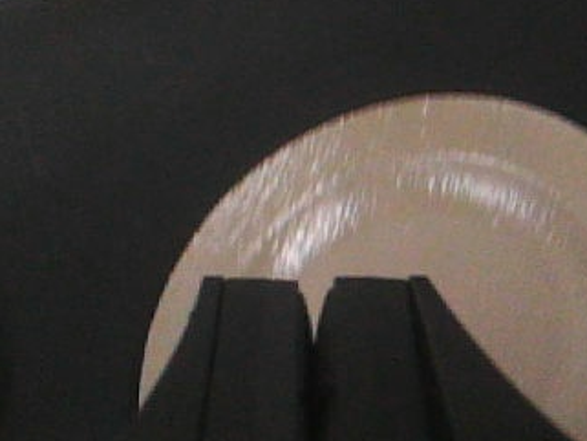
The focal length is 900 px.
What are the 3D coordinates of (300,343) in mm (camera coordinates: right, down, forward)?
(1, 14, 106)

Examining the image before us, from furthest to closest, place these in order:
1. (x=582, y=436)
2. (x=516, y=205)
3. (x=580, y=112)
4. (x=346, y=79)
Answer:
(x=346, y=79), (x=580, y=112), (x=516, y=205), (x=582, y=436)

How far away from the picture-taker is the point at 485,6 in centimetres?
47.8

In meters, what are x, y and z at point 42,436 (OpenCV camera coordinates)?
(-0.120, 0.102, 0.457)

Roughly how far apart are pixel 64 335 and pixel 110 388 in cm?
4.9

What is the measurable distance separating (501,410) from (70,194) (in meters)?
0.480

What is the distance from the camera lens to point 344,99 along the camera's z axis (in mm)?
485

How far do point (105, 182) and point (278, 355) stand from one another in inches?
17.70

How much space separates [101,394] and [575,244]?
24.2cm

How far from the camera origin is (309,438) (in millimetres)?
93

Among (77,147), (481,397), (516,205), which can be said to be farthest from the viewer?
(77,147)

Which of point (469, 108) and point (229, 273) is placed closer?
point (469, 108)

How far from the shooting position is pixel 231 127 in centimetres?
51.4

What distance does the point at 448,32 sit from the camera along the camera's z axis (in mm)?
478

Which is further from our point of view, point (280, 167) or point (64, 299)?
point (64, 299)

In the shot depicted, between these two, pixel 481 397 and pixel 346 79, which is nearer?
pixel 481 397

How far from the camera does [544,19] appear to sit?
1.493 feet

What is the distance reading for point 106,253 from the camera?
0.504 m

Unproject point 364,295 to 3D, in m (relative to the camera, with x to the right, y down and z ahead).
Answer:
(0.009, 0.009, 0.115)

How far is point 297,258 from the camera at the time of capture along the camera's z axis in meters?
0.402

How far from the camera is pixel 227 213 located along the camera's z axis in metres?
0.418

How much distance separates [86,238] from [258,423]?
17.32 inches

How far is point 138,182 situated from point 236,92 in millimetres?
77
